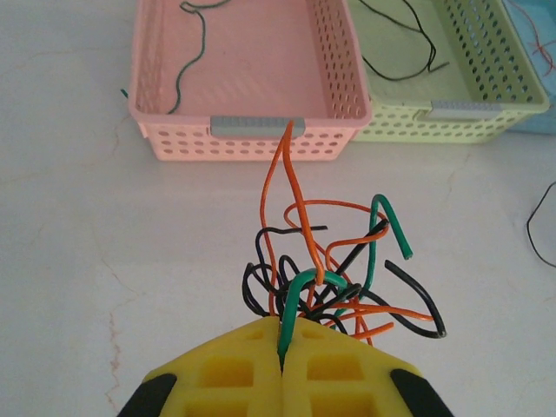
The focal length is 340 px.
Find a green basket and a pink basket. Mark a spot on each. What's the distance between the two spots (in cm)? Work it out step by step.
Green basket: pixel (489, 90), depth ≈ 42.9 cm
Pink basket: pixel (281, 61), depth ≈ 42.3 cm
Offset in the image plane ≈ 26.7 cm
Depth offset = 42.9 − 42.3 = 0.6 cm
Total distance = √(offset in the image plane² + depth offset²) = √(26.7² + 0.6²) = 26.7 cm
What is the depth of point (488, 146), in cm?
43.1
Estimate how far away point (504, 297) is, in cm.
35.0
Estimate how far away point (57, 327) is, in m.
0.273
